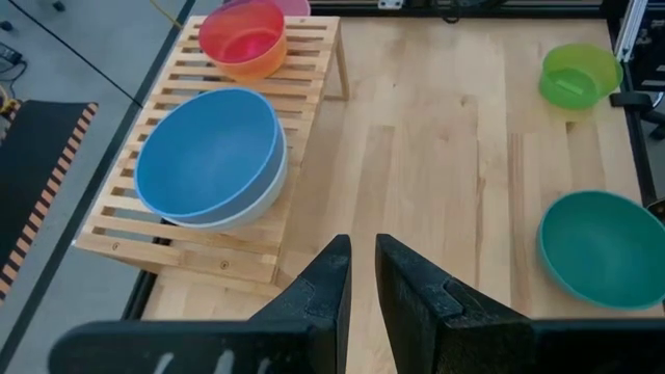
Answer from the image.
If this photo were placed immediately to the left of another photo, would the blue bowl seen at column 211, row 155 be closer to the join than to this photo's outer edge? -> no
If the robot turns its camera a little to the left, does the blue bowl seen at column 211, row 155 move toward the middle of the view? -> yes
